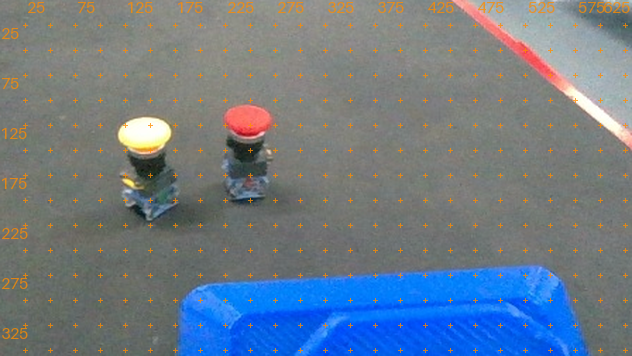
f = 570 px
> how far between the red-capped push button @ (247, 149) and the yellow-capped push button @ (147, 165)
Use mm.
82
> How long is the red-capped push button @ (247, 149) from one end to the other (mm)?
84
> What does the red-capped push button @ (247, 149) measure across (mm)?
37
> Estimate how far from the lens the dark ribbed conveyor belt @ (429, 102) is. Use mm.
695
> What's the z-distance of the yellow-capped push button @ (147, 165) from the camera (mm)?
442
